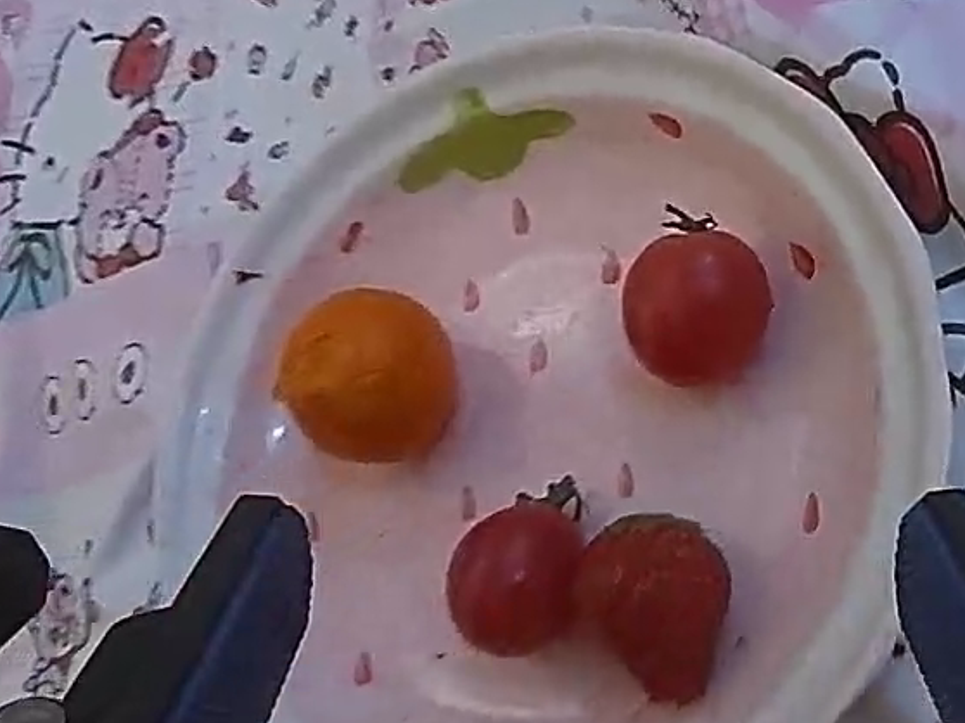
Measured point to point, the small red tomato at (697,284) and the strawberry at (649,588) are 2.5 inches apart.
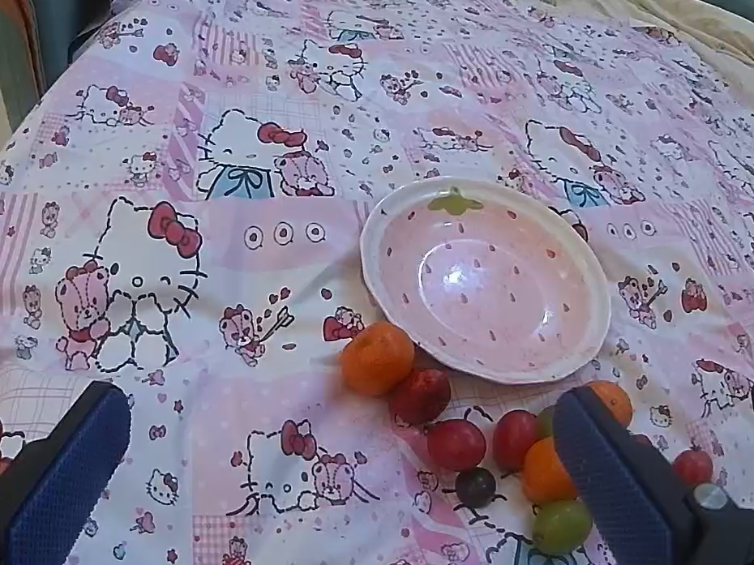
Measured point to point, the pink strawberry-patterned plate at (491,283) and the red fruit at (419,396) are 5.6 inches apart.
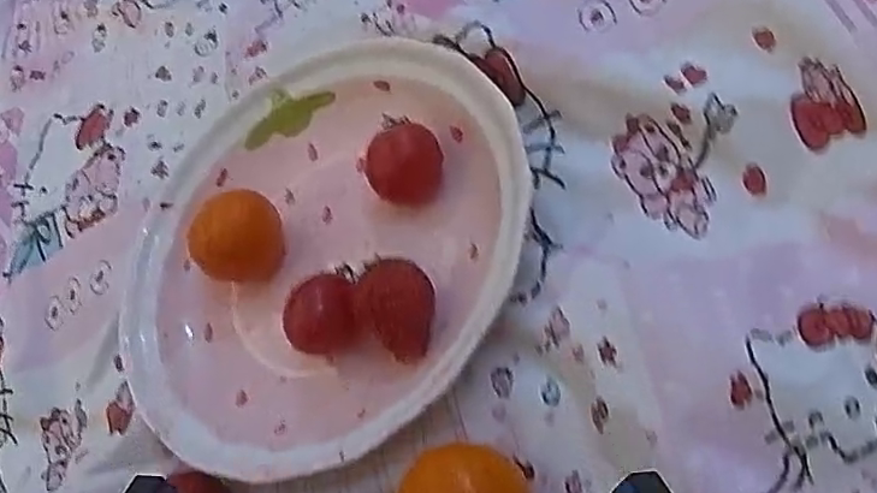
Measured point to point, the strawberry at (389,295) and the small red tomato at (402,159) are 2.4 inches apart.
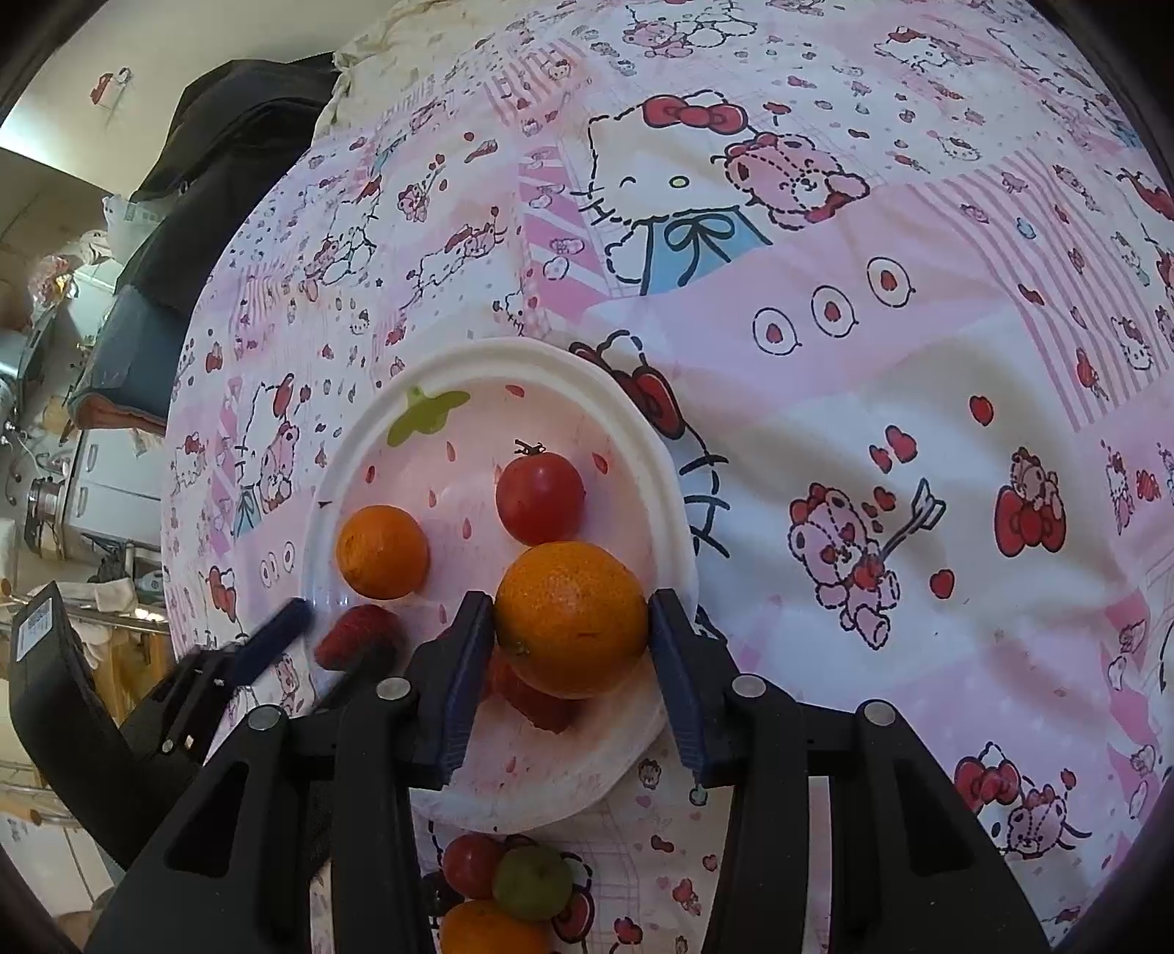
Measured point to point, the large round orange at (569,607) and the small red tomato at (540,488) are 2.2 inches apart.
